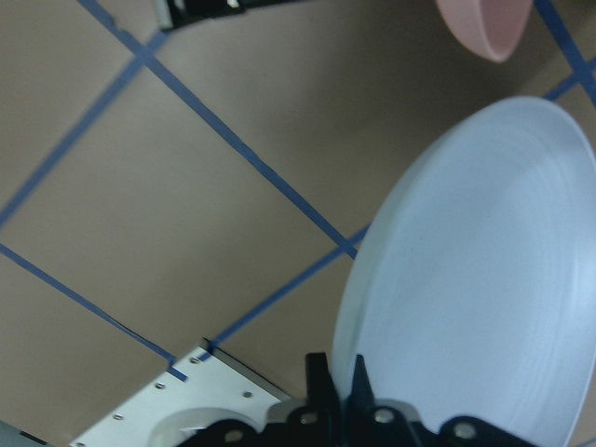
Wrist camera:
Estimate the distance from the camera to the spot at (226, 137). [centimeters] ~36.4 centimeters
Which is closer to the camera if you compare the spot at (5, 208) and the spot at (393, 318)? the spot at (393, 318)
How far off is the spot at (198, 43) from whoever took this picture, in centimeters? ~32.9 centimeters
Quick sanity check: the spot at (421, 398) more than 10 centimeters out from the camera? yes
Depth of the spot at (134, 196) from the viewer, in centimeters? ~39.0 centimeters
